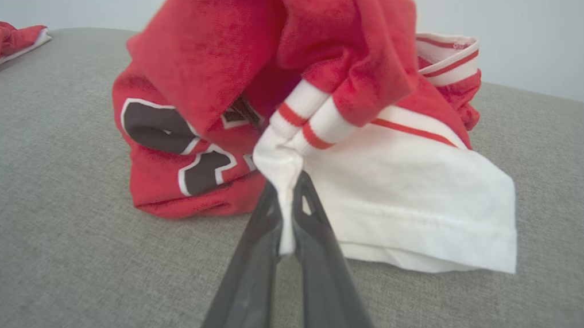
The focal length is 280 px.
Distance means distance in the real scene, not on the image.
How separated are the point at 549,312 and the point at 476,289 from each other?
3.2cm

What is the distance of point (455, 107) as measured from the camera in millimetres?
169

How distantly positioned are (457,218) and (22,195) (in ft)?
0.814

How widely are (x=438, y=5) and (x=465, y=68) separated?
32.0 centimetres

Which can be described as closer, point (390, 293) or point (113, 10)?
point (390, 293)

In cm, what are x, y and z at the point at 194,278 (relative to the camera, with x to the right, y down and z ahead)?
(-4.7, 5.5, 13.4)

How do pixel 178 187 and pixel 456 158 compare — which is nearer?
pixel 456 158

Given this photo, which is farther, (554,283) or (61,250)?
(61,250)

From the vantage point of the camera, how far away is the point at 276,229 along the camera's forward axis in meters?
0.081

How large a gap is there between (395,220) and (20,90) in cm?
36.0

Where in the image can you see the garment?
(275,59)

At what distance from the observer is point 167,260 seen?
0.141 meters

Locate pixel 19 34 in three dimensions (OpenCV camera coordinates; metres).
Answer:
(-0.362, -0.173, 0.366)

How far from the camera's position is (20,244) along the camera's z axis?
0.151 meters

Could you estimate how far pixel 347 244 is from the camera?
4.99 inches

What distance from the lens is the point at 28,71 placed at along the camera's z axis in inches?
12.12

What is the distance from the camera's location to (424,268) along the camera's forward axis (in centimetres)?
12.2

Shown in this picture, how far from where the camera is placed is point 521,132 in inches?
8.39
